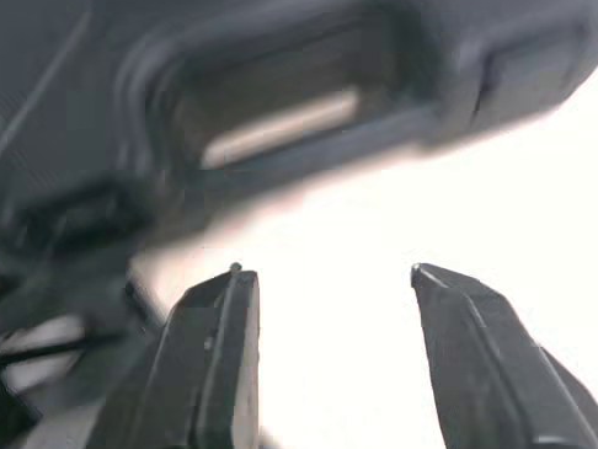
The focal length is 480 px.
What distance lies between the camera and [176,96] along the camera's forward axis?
166 millimetres

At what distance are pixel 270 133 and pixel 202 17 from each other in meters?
0.06

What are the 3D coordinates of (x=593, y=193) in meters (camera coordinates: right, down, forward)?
(0.121, -0.013, 0.196)

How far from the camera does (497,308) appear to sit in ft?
0.23

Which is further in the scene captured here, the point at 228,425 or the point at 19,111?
the point at 19,111

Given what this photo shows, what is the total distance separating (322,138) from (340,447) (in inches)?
4.48

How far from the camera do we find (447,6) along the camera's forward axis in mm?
150

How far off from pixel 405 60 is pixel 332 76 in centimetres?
3.1

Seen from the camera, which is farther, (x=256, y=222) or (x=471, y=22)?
(x=256, y=222)

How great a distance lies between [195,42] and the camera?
0.522ft

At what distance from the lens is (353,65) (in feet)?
0.61

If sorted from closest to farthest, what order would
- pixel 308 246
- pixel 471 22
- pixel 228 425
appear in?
pixel 228 425 → pixel 471 22 → pixel 308 246

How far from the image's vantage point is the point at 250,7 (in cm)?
16.0

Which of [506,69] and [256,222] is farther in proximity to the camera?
[256,222]

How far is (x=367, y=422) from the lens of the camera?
0.18 meters

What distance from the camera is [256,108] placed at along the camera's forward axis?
7.65 inches

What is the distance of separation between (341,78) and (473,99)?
2.06 inches

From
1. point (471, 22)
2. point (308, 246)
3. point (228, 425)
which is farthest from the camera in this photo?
point (308, 246)

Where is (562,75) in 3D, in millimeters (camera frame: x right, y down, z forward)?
(92, -52, 165)

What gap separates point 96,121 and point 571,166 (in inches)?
7.28

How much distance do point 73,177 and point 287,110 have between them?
0.09 meters

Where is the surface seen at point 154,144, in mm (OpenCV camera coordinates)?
(-45, -25, 152)

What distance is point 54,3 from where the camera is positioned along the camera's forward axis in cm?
16.7
